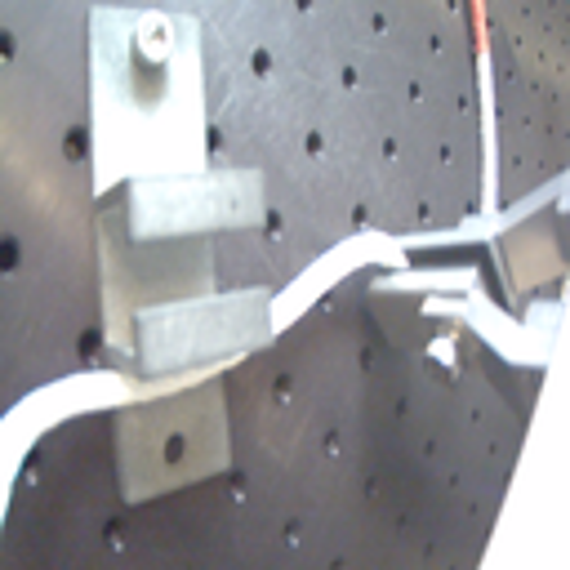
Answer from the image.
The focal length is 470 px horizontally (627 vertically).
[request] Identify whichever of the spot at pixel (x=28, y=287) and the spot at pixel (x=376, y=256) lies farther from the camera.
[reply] Of the pair the spot at pixel (x=28, y=287) and the spot at pixel (x=376, y=256), the one farther out is the spot at pixel (x=376, y=256).
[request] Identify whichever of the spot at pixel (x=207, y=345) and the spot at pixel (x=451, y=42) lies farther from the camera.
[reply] Of the pair the spot at pixel (x=207, y=345) and the spot at pixel (x=451, y=42), the one farther out is the spot at pixel (x=451, y=42).
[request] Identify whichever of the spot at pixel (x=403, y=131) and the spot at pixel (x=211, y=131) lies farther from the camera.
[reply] Of the pair the spot at pixel (x=403, y=131) and the spot at pixel (x=211, y=131), the one farther out is the spot at pixel (x=403, y=131).
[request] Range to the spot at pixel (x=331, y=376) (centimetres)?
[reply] The spot at pixel (x=331, y=376) sits 14.4 centimetres from the camera.
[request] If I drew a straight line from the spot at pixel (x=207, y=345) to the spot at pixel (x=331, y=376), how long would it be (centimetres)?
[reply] Going straight from the spot at pixel (x=207, y=345) to the spot at pixel (x=331, y=376) covers 6.4 centimetres.
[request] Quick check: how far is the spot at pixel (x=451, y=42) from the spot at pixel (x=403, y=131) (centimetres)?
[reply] The actual distance between the spot at pixel (x=451, y=42) and the spot at pixel (x=403, y=131) is close to 5.2 centimetres.
